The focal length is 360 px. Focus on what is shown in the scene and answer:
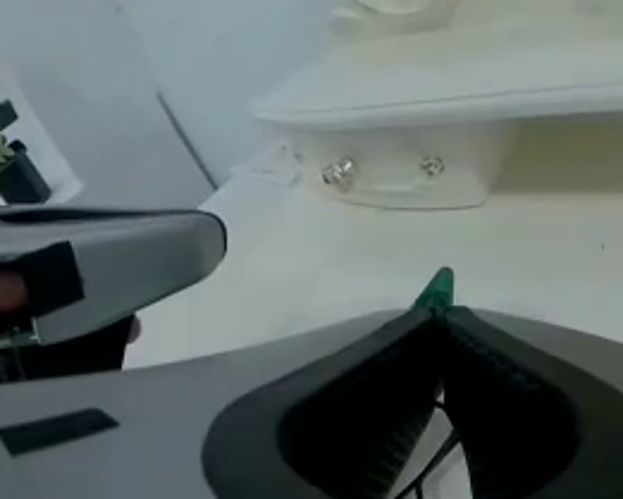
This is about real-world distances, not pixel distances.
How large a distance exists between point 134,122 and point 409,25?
712mm

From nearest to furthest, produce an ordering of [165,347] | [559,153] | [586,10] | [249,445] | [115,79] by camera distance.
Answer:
[249,445]
[586,10]
[559,153]
[165,347]
[115,79]

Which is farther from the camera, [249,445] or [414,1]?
[414,1]

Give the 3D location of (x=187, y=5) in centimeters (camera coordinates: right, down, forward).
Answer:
(-22.3, -35.8, 50.9)

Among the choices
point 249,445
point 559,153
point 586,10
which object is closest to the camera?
point 249,445

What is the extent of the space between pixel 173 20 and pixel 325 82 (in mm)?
473

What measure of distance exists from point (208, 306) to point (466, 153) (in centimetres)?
21.2

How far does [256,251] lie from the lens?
0.31m

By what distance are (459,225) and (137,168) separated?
78.0 cm

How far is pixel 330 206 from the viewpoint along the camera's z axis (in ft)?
0.99

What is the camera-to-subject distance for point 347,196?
0.28 m

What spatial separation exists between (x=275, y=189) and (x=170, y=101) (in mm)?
570

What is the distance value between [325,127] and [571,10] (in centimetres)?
18.7

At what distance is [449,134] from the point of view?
0.18 m

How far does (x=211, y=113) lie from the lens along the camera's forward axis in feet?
2.29

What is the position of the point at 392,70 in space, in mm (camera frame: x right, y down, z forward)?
(50, -120, 222)

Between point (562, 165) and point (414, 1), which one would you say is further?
point (414, 1)

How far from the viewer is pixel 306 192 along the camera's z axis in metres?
0.33

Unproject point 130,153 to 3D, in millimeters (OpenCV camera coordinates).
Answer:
(-402, -182, 795)

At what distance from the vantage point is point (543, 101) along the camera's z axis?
4.78 inches

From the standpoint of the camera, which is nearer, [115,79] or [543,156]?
[543,156]

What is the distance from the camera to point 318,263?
26.2 centimetres

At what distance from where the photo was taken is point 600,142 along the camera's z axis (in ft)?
0.62
